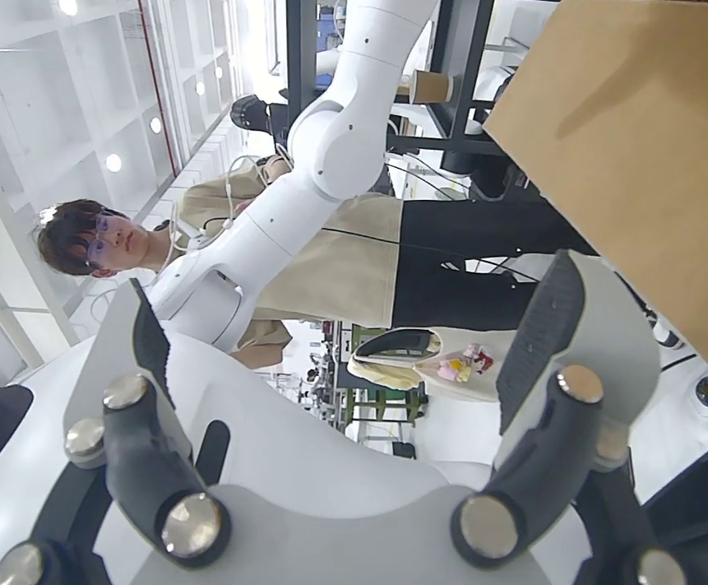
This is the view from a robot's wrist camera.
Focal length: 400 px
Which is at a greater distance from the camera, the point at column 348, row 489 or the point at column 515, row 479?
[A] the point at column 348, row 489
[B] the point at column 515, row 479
A
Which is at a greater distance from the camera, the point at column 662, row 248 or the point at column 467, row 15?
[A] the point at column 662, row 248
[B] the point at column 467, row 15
B
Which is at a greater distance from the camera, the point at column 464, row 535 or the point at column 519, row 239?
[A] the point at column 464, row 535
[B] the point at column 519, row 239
B
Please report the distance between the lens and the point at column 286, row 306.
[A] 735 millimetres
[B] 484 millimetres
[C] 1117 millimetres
C
